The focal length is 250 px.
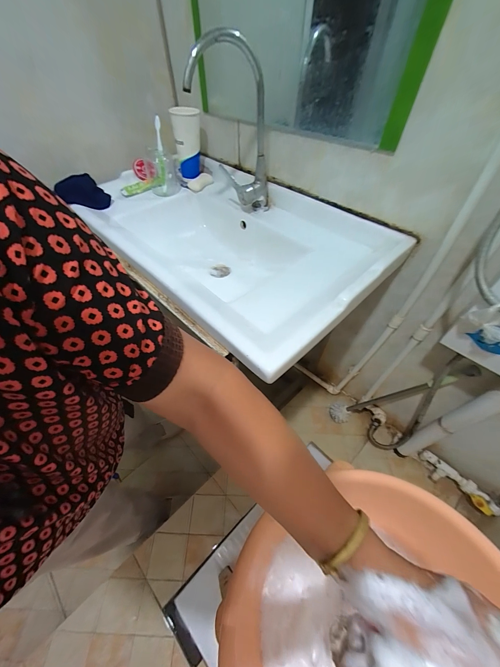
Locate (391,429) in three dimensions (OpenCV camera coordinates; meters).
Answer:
(0.534, 0.371, 0.939)

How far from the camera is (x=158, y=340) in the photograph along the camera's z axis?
0.629ft

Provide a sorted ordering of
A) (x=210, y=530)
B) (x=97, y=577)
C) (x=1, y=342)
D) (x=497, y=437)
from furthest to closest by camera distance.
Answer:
(x=97, y=577) → (x=210, y=530) → (x=497, y=437) → (x=1, y=342)

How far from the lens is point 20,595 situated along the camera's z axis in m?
0.80

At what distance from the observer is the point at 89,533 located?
45.2 cm

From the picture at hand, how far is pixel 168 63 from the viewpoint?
73.2 centimetres

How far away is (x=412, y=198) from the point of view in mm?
524

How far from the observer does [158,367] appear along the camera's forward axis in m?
0.19

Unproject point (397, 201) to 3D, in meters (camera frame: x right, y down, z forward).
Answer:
(0.305, -0.272, 0.540)

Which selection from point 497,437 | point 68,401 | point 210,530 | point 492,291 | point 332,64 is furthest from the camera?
point 210,530

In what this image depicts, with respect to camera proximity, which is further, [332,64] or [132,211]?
[132,211]

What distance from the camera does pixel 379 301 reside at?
2.214 ft

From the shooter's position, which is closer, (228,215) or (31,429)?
(31,429)

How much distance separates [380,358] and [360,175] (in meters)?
0.51

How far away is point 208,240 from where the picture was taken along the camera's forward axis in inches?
31.29

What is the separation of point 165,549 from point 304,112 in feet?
3.93

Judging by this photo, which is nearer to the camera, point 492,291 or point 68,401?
point 68,401

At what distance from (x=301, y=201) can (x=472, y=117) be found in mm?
329

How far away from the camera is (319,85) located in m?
0.51

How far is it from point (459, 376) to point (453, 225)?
0.37m

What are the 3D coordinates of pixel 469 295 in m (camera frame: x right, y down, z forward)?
(0.460, -0.076, 0.539)

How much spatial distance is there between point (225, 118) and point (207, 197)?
191 mm

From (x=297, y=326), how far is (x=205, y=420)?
24.7cm
